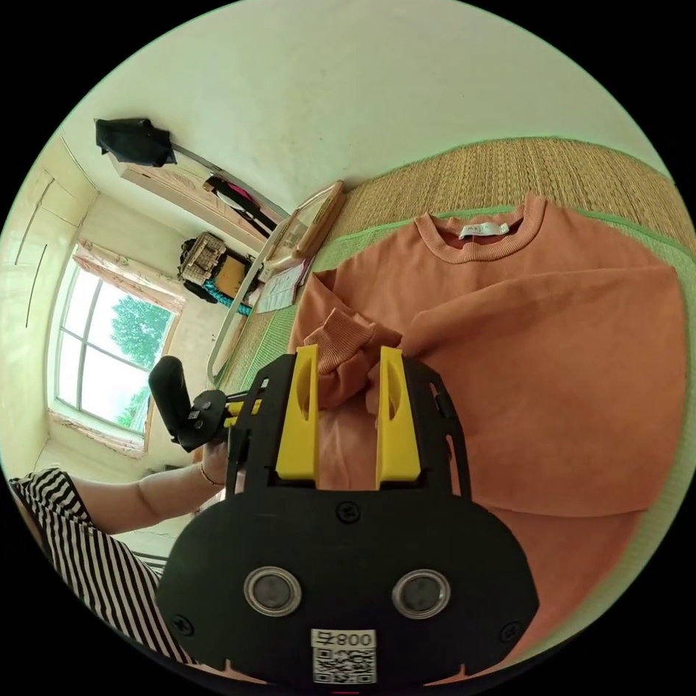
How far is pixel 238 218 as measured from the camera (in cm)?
137.6

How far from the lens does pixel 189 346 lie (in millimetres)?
2478

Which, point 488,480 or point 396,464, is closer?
point 396,464

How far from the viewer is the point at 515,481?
12.5 cm

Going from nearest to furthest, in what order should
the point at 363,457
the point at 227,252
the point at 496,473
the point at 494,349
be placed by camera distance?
the point at 496,473 < the point at 494,349 < the point at 363,457 < the point at 227,252

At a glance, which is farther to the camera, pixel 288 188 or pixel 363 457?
pixel 288 188

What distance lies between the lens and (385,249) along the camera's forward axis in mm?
354

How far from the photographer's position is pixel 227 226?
1526mm

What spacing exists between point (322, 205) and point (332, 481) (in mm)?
727

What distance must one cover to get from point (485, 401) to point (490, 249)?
194 mm

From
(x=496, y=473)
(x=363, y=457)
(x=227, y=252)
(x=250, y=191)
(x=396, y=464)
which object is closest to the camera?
(x=396, y=464)

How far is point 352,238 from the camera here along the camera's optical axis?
0.486m

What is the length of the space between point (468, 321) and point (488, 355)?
0.044 m

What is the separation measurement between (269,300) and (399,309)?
0.567 metres

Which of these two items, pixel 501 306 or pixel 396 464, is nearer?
pixel 396 464

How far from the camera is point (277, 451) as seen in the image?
64 mm

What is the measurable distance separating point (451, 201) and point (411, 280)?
7.58 inches

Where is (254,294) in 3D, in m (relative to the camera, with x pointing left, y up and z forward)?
(1.027, 0.592, 2.081)

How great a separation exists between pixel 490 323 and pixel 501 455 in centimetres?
13.0

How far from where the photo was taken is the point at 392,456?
0.207 feet

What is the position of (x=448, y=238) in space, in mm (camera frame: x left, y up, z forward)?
(-154, 170, 269)

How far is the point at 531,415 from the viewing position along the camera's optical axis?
0.140 metres

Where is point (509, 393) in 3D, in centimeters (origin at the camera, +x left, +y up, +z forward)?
(-16.0, -4.4, 16.3)
